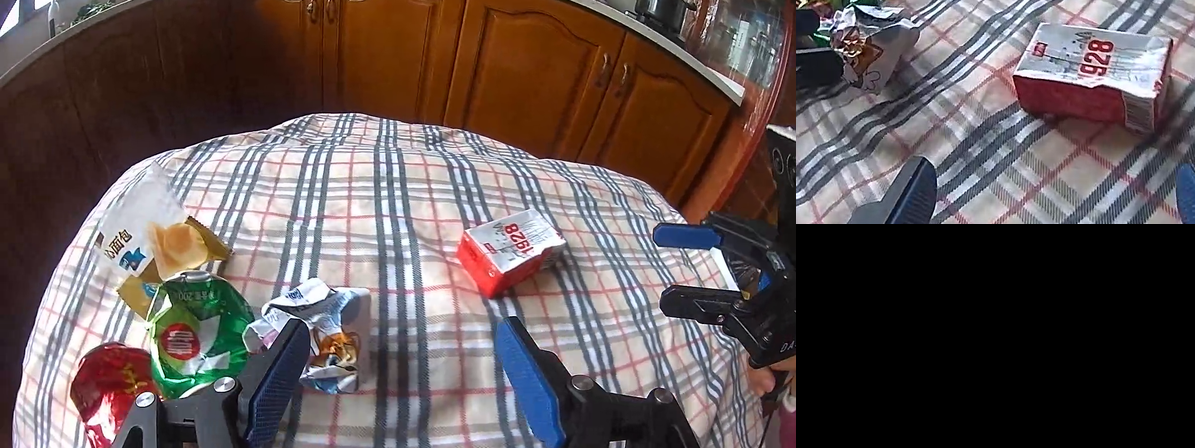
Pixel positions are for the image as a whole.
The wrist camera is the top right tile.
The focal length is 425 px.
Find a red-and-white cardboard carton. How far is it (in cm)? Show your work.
Position in the image: (1094, 77)
Edges: (1017, 65), (1167, 87)
Size in pixels = sqrt((1167 - 1017)^2 + (87 - 65)^2) = 152 px
Actual size ≈ 8.5 cm
Distance = focal length * actual size / size in pixels = 425 * 8.5 / 152 = 23.8 cm
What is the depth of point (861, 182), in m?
0.235
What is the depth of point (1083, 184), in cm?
21.4
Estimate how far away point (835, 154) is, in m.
0.255
